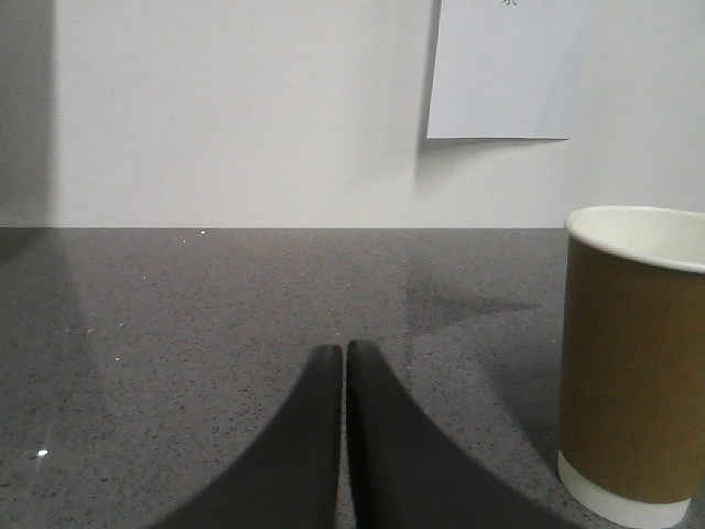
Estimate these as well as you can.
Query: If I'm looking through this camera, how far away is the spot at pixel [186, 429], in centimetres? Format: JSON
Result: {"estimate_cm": 29.5}
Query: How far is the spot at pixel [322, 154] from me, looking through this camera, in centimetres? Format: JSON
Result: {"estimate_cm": 65.2}
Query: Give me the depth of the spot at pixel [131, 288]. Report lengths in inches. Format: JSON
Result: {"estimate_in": 19.0}
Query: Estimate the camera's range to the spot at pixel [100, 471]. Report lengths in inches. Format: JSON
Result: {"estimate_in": 10.4}
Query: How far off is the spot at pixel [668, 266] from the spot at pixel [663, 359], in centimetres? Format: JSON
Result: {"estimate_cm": 3.8}
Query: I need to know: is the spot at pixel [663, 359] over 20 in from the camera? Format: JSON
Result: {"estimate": false}
